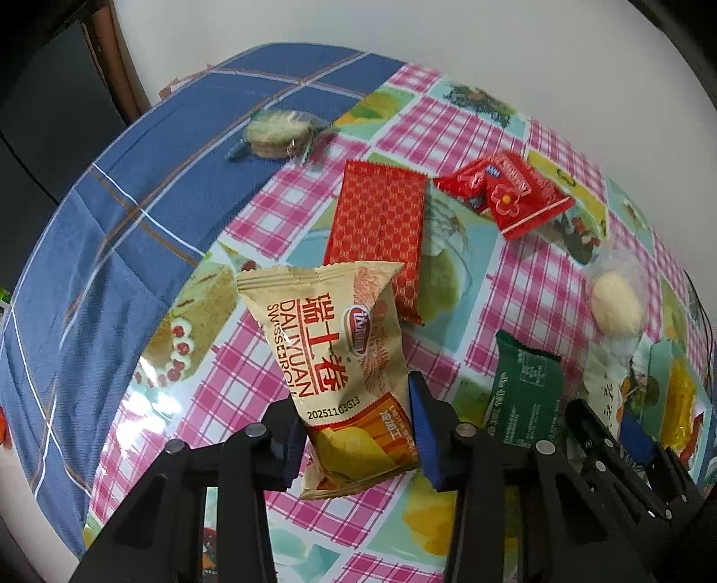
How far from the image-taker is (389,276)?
0.326ft

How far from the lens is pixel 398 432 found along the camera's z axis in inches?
3.63

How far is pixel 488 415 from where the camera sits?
0.124 m

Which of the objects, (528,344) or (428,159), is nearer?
(528,344)

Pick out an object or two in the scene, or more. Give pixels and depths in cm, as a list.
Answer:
- tan Swiss roll packet (336,354): 8.7 cm
- red patterned packet (379,229): 15.7 cm
- wrapped round cake (278,135): 16.8 cm
- red flower packet (507,197): 13.6 cm

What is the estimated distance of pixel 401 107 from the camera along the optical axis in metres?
0.217

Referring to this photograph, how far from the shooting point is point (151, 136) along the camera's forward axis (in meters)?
0.198

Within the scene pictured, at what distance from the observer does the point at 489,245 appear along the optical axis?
17.3 centimetres

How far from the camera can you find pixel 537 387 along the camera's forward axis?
11.8cm

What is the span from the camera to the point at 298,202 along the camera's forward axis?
17.3 centimetres

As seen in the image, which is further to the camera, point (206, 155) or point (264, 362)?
point (206, 155)

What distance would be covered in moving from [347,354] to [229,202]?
0.494ft

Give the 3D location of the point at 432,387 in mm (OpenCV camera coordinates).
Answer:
(41, 43, 141)

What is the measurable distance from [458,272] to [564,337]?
0.316 feet

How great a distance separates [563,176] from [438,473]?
0.302 metres

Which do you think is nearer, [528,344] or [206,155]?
[528,344]

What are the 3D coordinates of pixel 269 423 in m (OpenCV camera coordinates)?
(-0.029, 0.037, 0.081)

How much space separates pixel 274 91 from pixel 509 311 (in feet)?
1.034
